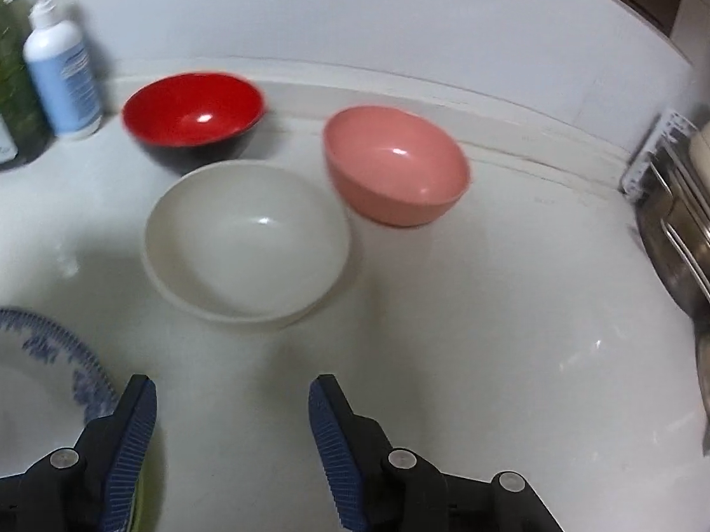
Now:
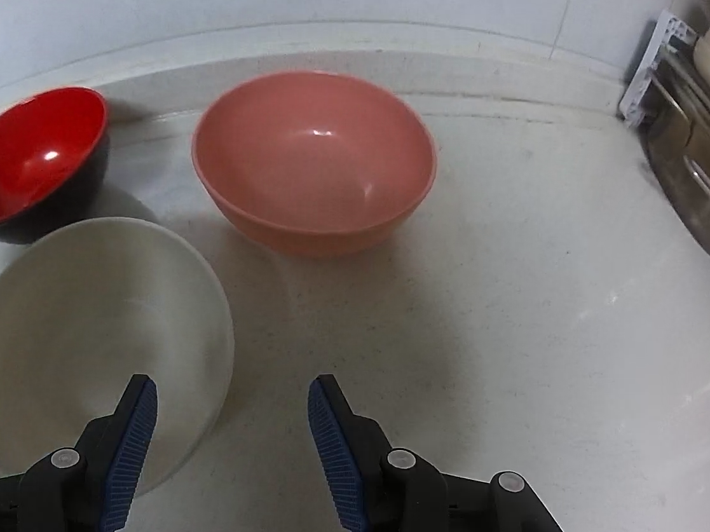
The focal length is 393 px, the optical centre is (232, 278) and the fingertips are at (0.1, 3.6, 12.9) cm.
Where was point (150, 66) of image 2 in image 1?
[286, 77]
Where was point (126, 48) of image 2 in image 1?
[271, 59]
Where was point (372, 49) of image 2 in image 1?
[439, 104]
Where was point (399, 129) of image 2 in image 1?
[451, 158]
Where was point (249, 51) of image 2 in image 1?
[356, 86]
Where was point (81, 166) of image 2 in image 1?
[234, 132]
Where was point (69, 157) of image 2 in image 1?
[223, 123]
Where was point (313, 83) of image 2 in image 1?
[399, 118]
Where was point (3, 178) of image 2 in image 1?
[165, 121]
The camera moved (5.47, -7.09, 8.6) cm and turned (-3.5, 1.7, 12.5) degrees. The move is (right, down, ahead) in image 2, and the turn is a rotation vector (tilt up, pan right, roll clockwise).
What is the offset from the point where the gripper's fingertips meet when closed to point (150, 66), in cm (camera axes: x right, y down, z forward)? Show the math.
Same point in image 1: (286, 77)
Lens distortion: too large to triangulate
Estimated depth ≈ 24.9 cm
Right of the camera ≈ -5.9 cm
Down from the camera ≈ -15.3 cm
Offset = (right, down, depth) − fingertips = (-5.9, -15.3, 24.9) − (0.1, 3.6, 12.9) = (-6.0, -18.9, 12.0) cm
Would the fingertips close on that exact spot? no
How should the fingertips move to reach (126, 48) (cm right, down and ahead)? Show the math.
Same point in image 1: (271, 59)
Lens distortion: too large to triangulate
Estimated depth ≈ 24.0 cm
Right of the camera ≈ -7.6 cm
Down from the camera ≈ -16.5 cm
Offset = (right, down, depth) − fingertips = (-7.6, -16.5, 24.0) − (0.1, 3.6, 12.9) = (-7.7, -20.1, 11.1) cm
Would the fingertips close on that exact spot? no
